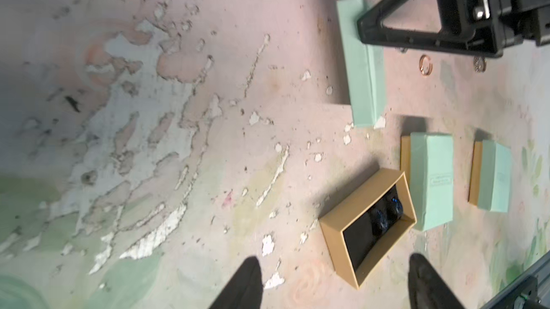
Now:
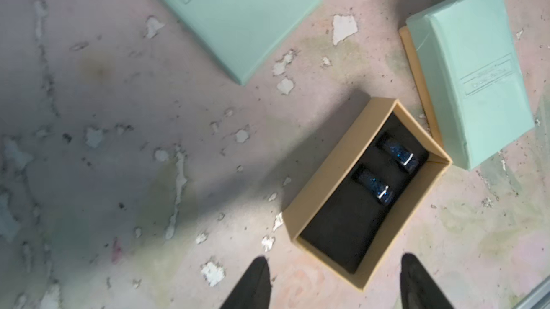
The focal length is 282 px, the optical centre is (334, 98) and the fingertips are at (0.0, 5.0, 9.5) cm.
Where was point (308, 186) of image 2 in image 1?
[339, 207]
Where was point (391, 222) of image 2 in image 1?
[378, 250]
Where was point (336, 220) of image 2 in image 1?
[353, 233]
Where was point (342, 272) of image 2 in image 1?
[349, 270]
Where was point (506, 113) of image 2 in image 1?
[444, 205]
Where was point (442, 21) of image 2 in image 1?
[429, 141]
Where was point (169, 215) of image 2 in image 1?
[264, 189]
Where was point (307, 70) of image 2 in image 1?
[358, 136]
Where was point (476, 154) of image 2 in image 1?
[427, 222]
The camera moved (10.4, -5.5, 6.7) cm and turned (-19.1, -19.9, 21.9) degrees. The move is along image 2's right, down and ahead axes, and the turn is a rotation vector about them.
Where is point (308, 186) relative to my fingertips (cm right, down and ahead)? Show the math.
Same point in image 1: (339, 207)
Lens distortion: small
Without the rotation = (339, 207) rotated by (19.1, 19.9, -21.9) degrees = (461, 85)
Parallax in x = 461 − 308 = 153 px
Pixels from centre = 461 − 334 = 127 px
Depth = (focal length × move right − pixels from centre × move ahead) ÷ parallax = (282 × 10.4 − 127 × 6.7) ÷ 153 = (2932.8 − 850.9) ÷ 153 = 2081.9 ÷ 153 = 13.6 cm
Right of the camera ≈ -1.2 cm
Down from the camera ≈ 3.9 cm
From the fingertips = (right, down, depth) − fingertips = (-1.2, 3.9, 13.6) − (0.0, 5.0, 9.5) = (-1.2, -1.1, 4.1) cm
Between the fingers? no
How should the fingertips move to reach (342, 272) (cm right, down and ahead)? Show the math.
Same point in image 1: (349, 270)
Lens distortion: small
Without the rotation = (349, 270) rotated by (19.1, 19.9, -21.9) degrees = (490, 137)
Parallax in x = 490 − 342 = 148 px
Pixels from centre = 490 − 334 = 156 px
Depth = (focal length × move right − pixels from centre × move ahead) ÷ parallax = (282 × 10.4 − 156 × 6.7) ÷ 148 = (2932.8 − 1045.2) ÷ 148 = 1887.6 ÷ 148 = 12.8 cm
Right of the camera ≈ 0.3 cm
Down from the camera ≈ 7.4 cm
From the fingertips = (right, down, depth) − fingertips = (0.3, 7.4, 12.8) − (0.0, 5.0, 9.5) = (0.3, 2.4, 3.3) cm
Between the fingers? no
